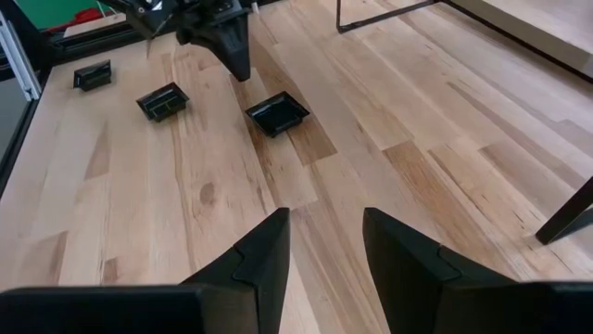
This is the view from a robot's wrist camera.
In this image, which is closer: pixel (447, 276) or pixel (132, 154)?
Pixel (447, 276).
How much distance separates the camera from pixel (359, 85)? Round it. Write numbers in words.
Sixteen inches.
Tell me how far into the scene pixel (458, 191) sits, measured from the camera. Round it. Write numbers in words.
Twelve inches.
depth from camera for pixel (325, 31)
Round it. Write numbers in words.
Twenty-one inches.
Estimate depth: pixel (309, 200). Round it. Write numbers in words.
Twelve inches.
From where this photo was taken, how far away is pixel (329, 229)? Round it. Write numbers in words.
Eleven inches.
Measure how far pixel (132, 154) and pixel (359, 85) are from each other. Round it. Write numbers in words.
Thirteen inches.
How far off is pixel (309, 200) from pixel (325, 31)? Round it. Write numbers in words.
Fourteen inches.
